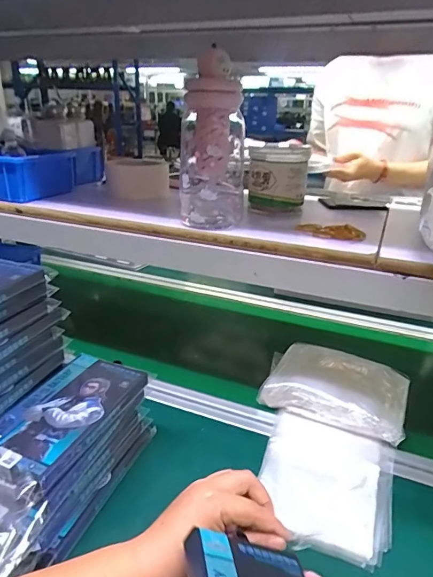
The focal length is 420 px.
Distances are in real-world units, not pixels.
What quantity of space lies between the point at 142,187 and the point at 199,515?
0.516 metres

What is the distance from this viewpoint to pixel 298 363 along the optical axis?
1.925ft

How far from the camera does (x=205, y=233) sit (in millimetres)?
494

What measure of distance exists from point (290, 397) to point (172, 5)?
70.5 centimetres

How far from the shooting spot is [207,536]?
0.300 meters

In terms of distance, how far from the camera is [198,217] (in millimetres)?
502

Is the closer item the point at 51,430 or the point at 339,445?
the point at 51,430

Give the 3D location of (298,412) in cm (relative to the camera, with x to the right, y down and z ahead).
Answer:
(10.5, 15.8, 54.1)

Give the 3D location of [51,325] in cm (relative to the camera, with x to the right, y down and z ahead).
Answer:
(-18.6, 4.2, 47.7)

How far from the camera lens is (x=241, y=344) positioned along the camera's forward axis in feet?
4.095

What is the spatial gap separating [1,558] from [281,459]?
0.926 ft

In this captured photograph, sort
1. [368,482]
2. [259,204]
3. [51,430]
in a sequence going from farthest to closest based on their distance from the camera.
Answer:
[259,204] → [368,482] → [51,430]

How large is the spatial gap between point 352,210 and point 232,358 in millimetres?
728

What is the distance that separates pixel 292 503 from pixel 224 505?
12.0cm

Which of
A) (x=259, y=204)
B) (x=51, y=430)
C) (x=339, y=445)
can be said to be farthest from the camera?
(x=259, y=204)

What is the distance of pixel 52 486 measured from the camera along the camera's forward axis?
360mm

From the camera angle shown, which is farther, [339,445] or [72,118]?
[72,118]

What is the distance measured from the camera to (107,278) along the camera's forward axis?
38.77 inches

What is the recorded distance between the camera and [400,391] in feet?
1.864

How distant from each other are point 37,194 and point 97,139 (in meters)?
0.182

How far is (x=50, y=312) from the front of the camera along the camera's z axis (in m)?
0.474

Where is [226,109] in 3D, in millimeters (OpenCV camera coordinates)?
(12, -199, 471)
